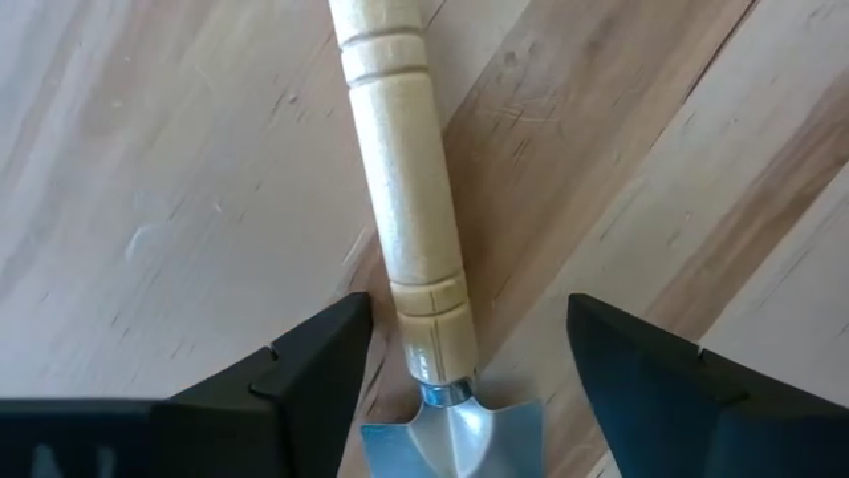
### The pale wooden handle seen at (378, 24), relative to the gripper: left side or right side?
left

